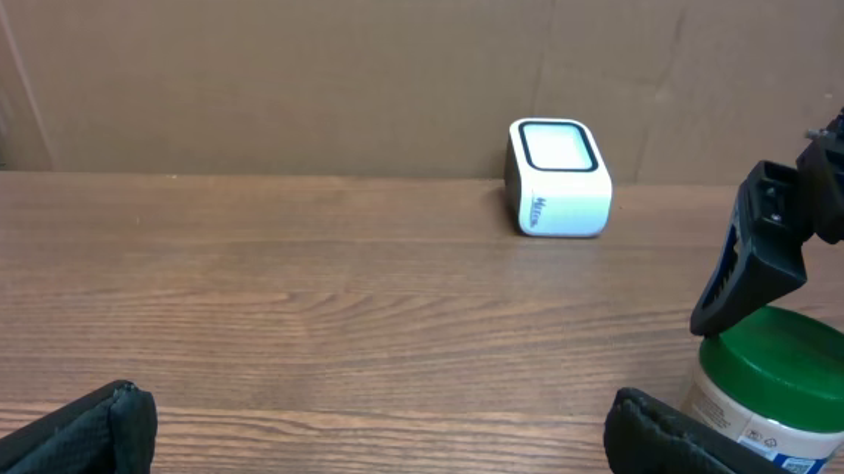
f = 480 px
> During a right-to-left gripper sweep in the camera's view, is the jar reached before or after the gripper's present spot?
Before
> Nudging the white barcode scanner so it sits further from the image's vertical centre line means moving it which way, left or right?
Right
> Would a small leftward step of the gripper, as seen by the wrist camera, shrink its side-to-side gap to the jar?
No
